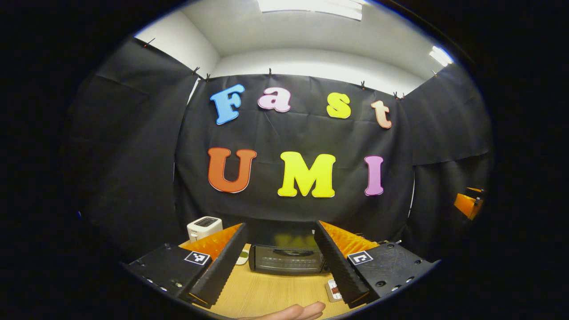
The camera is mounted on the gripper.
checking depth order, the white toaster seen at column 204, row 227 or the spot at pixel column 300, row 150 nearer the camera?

the white toaster seen at column 204, row 227

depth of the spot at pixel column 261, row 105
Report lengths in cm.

86cm

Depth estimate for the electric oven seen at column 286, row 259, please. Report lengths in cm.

40cm

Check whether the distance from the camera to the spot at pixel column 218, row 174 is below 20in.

nope

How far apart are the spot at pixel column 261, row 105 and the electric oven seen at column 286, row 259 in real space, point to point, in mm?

953mm

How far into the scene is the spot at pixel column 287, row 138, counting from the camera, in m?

0.85m

